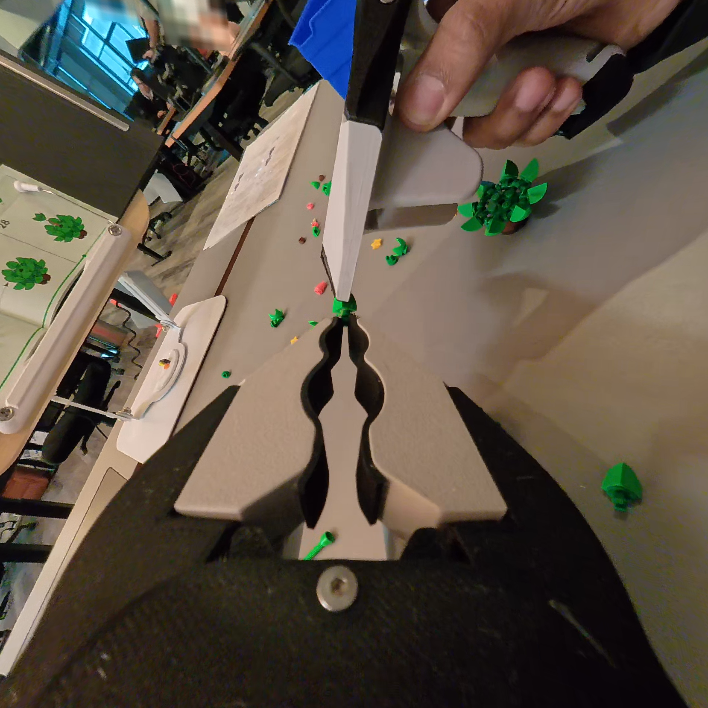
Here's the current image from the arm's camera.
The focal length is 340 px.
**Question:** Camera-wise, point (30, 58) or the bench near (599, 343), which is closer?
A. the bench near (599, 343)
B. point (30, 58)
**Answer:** A. the bench near (599, 343)

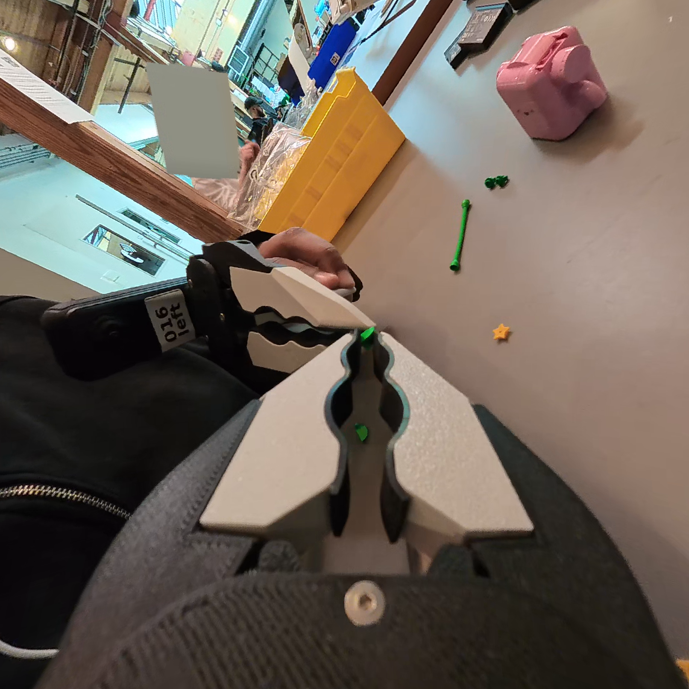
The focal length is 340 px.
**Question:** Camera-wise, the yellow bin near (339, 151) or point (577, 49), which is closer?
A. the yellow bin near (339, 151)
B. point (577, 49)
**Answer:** B. point (577, 49)

